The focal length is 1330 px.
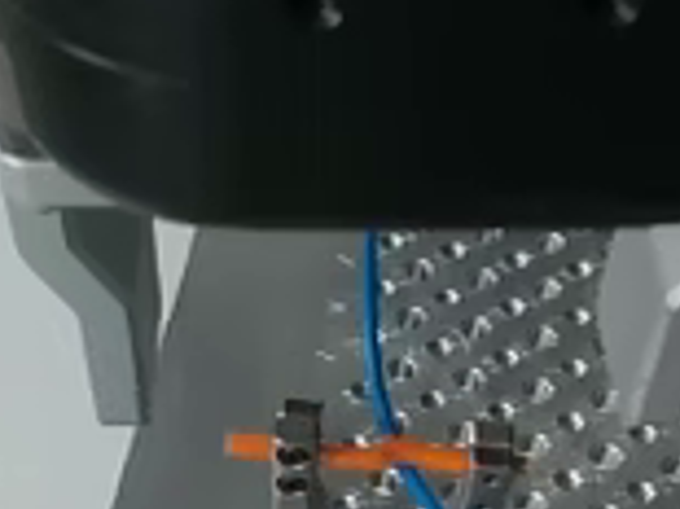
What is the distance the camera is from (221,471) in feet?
1.193

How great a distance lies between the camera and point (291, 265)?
416 millimetres

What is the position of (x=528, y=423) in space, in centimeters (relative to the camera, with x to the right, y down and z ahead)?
(5.4, 4.8, 38.0)

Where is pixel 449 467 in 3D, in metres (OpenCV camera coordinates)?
(0.015, 0.029, 0.180)

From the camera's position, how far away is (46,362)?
0.407 m

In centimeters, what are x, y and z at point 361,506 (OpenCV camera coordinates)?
(0.6, 6.8, 35.8)

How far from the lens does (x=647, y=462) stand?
0.374 metres

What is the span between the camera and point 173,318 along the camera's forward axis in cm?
39.9

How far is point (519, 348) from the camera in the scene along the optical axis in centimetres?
39.9

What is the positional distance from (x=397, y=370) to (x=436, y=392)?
0.015m

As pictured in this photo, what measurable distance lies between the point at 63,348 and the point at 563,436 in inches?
6.09

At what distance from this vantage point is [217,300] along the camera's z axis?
0.405m

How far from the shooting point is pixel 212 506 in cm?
35.6

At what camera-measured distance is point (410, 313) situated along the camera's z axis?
407 mm
